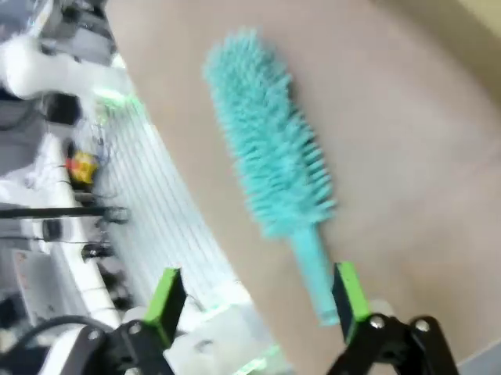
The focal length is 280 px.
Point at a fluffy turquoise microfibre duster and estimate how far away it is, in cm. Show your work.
Position in the image: (279, 159)
Edge pixels: (245, 192), (324, 164)
Apparent size = sqrt((324 - 245)^2 + (192 - 164)^2) = 84 px
Real size ≈ 10.8 cm
Depth = focal length * real size / apparent size = 280 * 10.8 / 84 = 36.0 cm
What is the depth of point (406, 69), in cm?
29.4
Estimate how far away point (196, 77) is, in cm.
47.1
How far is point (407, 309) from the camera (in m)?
0.294
